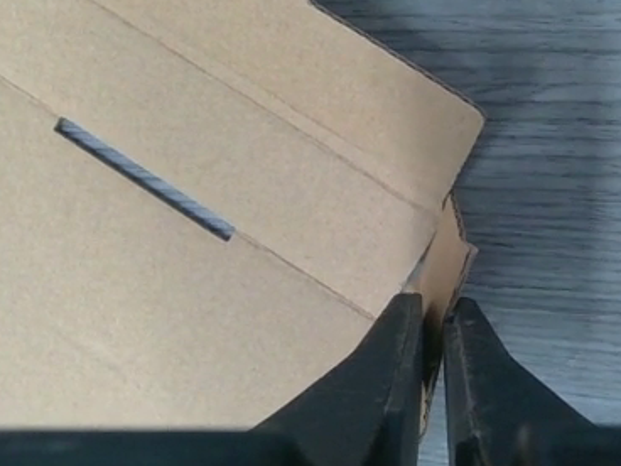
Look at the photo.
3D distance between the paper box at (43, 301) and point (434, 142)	11.2 centimetres
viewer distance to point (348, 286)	16.6 centimetres
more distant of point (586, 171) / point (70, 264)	point (70, 264)
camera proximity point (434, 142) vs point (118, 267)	point (434, 142)
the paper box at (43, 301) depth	20.0 centimetres
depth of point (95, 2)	16.7 centimetres
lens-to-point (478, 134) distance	14.3 centimetres
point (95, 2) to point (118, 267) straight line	6.2 centimetres
